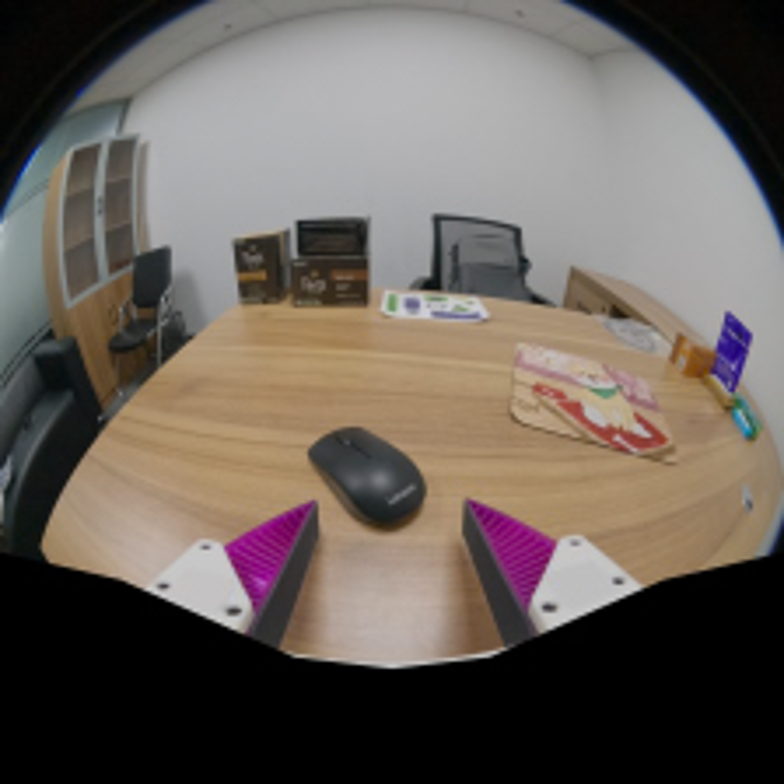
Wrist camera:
[INFO] object width the black computer mouse: 2.3 inches
[INFO] distance the black computer mouse at (365, 474) to the large wooden table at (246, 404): 7.2 inches
[INFO] farther of the black computer mouse and the large wooden table: the large wooden table
